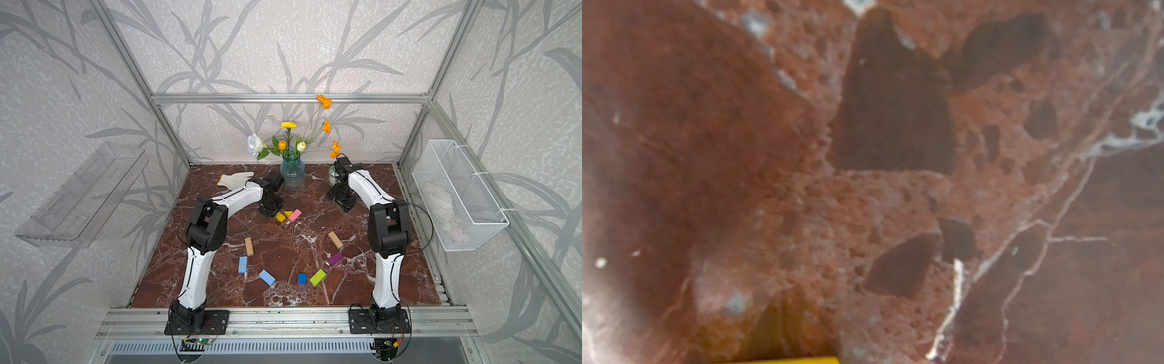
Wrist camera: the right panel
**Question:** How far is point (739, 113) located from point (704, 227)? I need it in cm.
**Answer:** Somewhere around 2.1 cm.

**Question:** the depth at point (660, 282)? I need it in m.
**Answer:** Looks like 0.075 m.

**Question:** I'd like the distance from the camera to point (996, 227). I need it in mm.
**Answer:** Looks like 101 mm.

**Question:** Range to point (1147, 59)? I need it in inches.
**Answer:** It's about 3.8 in away.

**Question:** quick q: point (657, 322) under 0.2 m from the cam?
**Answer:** yep

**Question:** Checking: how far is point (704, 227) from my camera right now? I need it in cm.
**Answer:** I'd estimate 7.4 cm.

